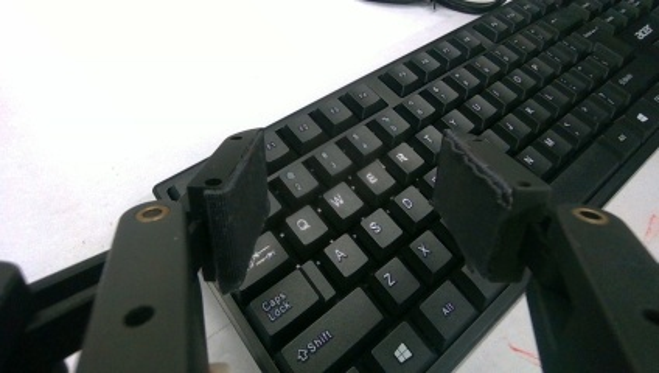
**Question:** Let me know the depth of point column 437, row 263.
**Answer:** Looks like 13.1 cm.

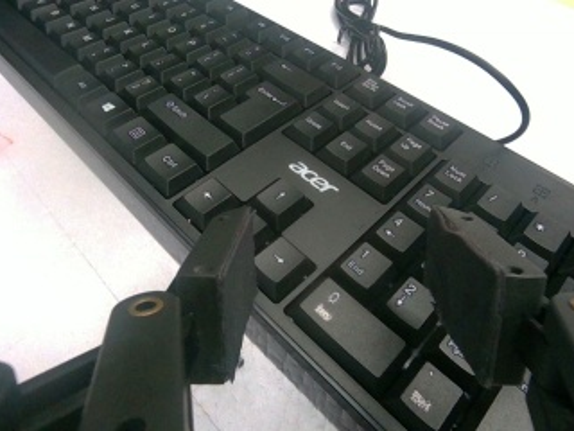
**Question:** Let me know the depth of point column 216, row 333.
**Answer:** Looks like 7.3 cm.

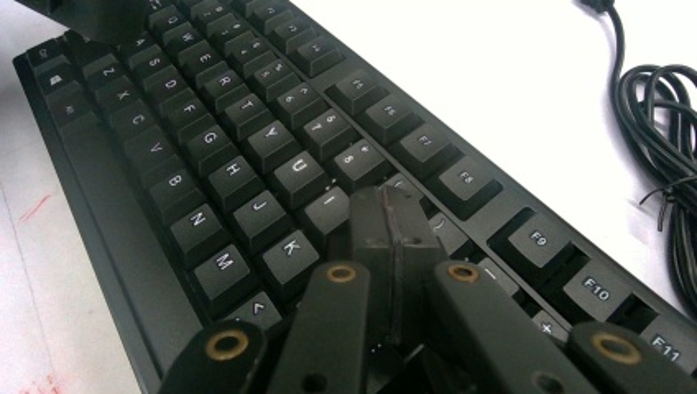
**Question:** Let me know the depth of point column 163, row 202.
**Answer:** Looks like 12.1 cm.

